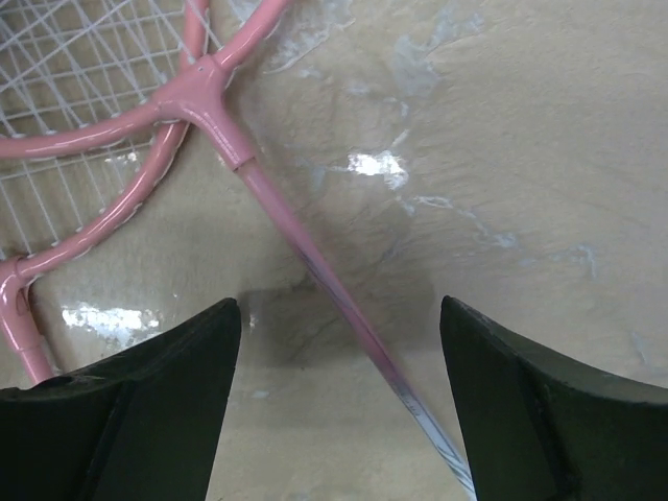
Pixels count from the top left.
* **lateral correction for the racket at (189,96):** left
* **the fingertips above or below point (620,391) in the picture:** above
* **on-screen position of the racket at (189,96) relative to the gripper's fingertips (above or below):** above
